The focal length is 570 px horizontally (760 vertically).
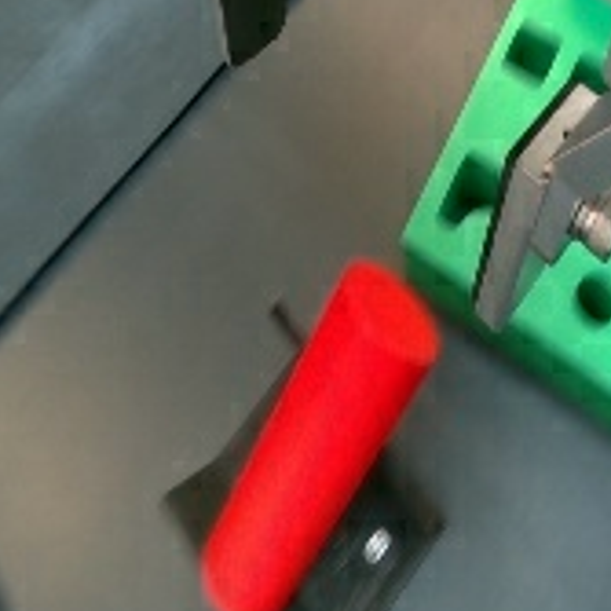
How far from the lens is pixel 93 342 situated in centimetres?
40.6

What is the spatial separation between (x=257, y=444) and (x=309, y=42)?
0.815 feet

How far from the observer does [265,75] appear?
429 mm

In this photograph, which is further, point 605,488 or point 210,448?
point 210,448

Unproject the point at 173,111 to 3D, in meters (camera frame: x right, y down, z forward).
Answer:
(-0.098, -0.109, 0.425)

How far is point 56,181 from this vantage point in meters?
0.41

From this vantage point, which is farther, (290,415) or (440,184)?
(440,184)

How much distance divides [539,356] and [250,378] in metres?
0.18

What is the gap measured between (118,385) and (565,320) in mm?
283

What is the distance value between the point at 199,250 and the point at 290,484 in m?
0.18

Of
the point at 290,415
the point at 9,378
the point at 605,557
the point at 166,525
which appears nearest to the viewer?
the point at 290,415

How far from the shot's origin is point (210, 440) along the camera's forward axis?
37.3cm

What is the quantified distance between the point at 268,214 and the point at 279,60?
9.6 cm

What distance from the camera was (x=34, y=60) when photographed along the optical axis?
392 mm

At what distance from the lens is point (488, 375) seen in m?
0.35

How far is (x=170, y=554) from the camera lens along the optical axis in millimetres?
362

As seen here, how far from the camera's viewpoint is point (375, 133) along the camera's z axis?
399 millimetres

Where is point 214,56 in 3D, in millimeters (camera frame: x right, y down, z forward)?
(-69, -141, 427)

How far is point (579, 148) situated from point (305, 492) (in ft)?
0.63

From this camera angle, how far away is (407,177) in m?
0.39

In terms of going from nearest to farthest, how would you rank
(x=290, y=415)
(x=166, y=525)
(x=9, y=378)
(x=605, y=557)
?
(x=290, y=415) → (x=605, y=557) → (x=166, y=525) → (x=9, y=378)

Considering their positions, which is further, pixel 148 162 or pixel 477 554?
pixel 148 162

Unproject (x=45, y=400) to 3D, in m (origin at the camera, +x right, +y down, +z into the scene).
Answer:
(-0.177, 0.048, 0.403)
